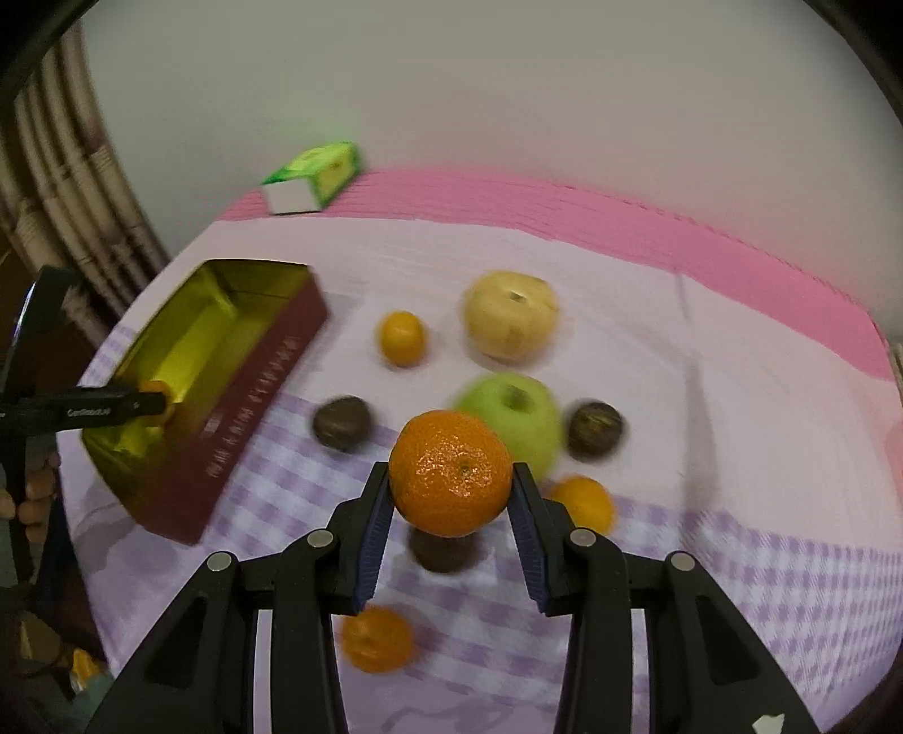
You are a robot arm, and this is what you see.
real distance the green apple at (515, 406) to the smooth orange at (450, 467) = 2.6 inches
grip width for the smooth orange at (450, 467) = 1.5 inches
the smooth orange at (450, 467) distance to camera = 3.8 inches
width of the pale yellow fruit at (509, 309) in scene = 2.4 inches
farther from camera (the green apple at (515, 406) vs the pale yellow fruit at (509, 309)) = The pale yellow fruit
